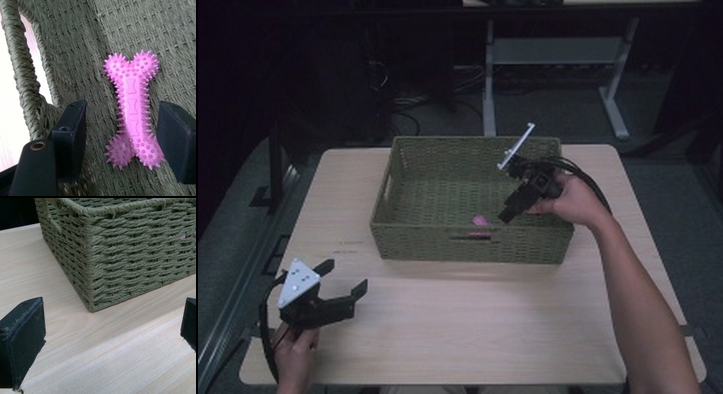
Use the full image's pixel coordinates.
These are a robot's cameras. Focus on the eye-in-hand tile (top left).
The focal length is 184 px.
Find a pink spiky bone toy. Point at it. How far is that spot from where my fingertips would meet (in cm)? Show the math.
Where the fingertips would meet: pixel (118, 111), depth ≈ 11.2 cm
Pink spiky bone toy: pixel (134, 108), depth ≈ 17.5 cm
Forward = object depth - fingertip depth = 17.5 - 11.2 = 6.3 cm
Right of the fingertips ≈ 2.0 cm
Down from the fingertips ≈ 0.0 cm
Total distance = sqrt(forward^2 + right^2 + down^2) = sqrt(6.3^2 + 2.0^2 + 0.0^2) = 6.6 cm
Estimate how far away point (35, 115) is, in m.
0.099
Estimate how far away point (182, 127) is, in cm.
7.6
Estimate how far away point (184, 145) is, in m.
0.073
